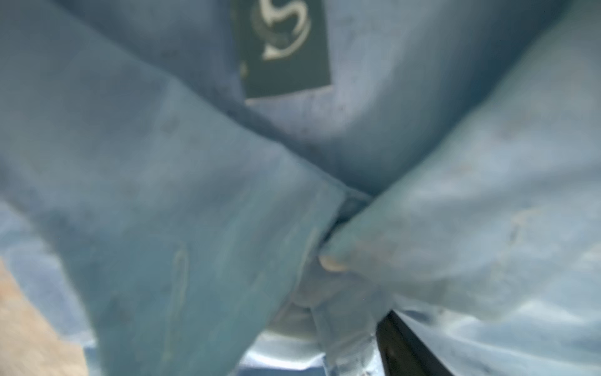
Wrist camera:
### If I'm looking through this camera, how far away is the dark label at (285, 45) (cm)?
5.7 cm

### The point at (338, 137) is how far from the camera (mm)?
66 mm

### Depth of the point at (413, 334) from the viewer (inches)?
2.9 in

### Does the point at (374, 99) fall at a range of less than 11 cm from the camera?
yes

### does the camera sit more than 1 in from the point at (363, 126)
yes

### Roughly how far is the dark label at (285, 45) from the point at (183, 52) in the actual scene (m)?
0.030 m

